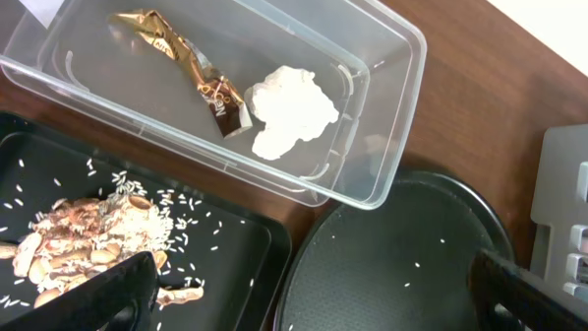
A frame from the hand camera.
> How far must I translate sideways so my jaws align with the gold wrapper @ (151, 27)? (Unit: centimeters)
14.7 cm to the left
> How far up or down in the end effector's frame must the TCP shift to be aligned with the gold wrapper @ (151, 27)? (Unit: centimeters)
4.9 cm up
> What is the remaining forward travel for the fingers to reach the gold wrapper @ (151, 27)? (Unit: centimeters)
23.6 cm
